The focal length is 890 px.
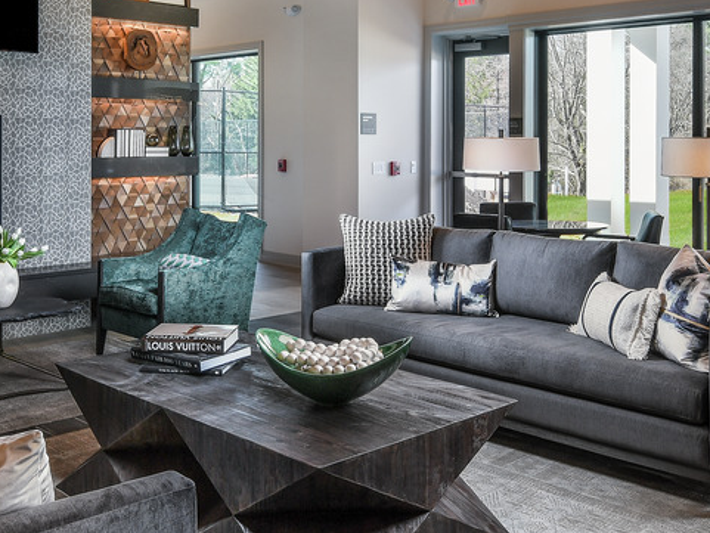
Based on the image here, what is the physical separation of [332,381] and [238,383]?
1.72 feet

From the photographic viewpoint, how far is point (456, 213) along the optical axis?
332 inches

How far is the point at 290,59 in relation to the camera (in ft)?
27.5

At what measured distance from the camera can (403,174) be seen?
821 cm

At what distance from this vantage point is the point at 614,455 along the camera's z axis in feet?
11.4

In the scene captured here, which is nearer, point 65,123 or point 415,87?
point 65,123

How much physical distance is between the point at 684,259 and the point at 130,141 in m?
4.18

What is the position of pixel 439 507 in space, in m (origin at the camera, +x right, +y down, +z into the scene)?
(0.25, 0.71, 2.79)

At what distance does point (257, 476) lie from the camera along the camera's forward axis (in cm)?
253

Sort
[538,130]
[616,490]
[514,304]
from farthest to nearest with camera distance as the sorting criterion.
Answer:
[538,130], [514,304], [616,490]

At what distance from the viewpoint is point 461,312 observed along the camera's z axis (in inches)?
172

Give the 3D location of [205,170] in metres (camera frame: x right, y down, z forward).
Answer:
(-1.65, -1.08, 9.82)

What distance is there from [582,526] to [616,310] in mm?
939

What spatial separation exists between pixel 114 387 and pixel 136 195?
150 inches

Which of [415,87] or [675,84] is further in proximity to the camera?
[415,87]

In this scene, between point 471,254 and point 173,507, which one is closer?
point 173,507

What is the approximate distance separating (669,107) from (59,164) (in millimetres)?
4617

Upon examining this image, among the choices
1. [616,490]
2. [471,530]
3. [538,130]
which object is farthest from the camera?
[538,130]

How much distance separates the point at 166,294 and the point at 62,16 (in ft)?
7.29

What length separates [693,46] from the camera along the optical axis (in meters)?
6.69

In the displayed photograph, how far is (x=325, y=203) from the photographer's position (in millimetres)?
8114

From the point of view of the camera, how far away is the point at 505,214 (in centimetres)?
684

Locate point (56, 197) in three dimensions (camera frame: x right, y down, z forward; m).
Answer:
(-1.97, -0.47, 5.89)
